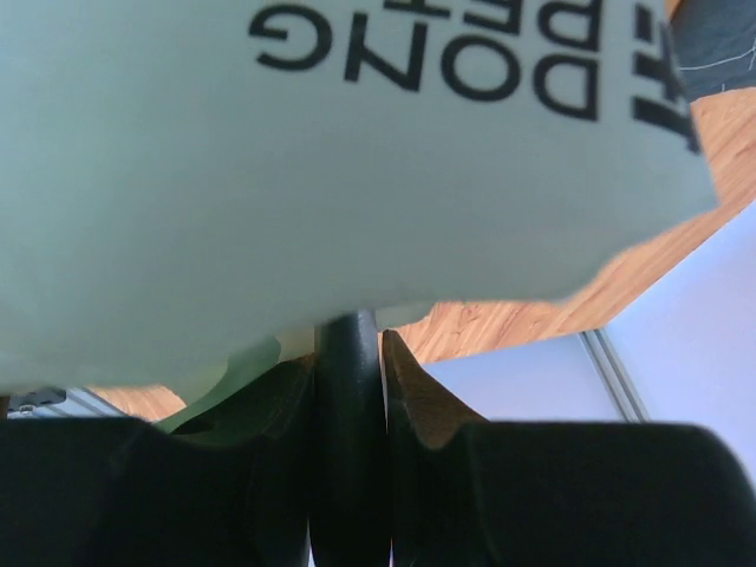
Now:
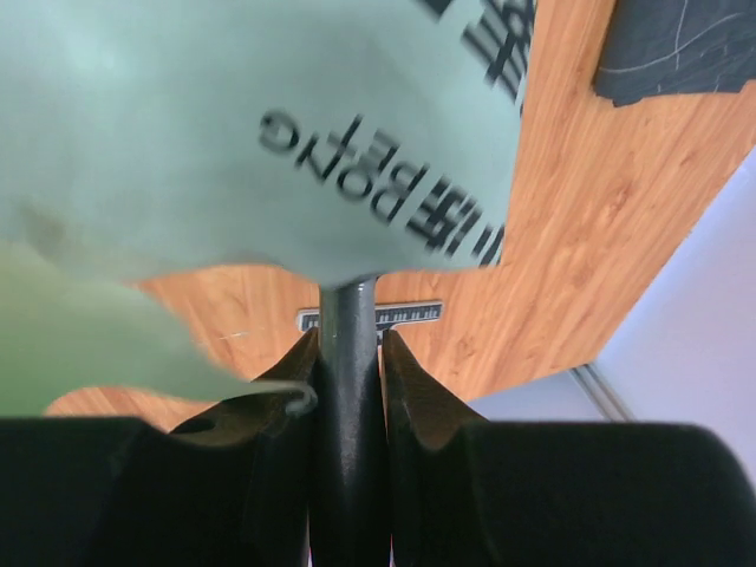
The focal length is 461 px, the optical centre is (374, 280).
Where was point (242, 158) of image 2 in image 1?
hidden
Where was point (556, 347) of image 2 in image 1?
[566, 315]
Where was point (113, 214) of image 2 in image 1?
out of view
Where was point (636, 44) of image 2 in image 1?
[703, 40]
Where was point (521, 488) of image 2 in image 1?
on the gripper
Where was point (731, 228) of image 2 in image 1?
out of view
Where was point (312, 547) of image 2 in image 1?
on the gripper
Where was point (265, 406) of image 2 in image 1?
on the gripper
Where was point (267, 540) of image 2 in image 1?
on the gripper
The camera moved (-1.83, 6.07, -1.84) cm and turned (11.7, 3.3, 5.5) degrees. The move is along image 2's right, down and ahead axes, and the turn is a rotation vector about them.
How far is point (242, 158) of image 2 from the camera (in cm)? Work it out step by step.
Match in image 1: hidden, so can't triangulate
Depth ≈ 7.1 cm
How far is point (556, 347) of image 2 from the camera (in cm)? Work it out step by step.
Match in image 1: (566, 315)
Lens distortion: small
Corrected for the turn = (566, 315) rotated by (-11.7, -3.3, -5.5) degrees = (548, 393)
Disparity in y = 393 − 347 = 46 px
Pixels from centre = 393 − 280 = 113 px
Depth = (focal length × move down − pixels from centre × move ahead) ÷ disparity = (461 × 6.07 − 113 × (-1.84)) ÷ 46 = (2798.27 − (-207.92)) ÷ 46 = 3006.19 ÷ 46 = 65.4 cm
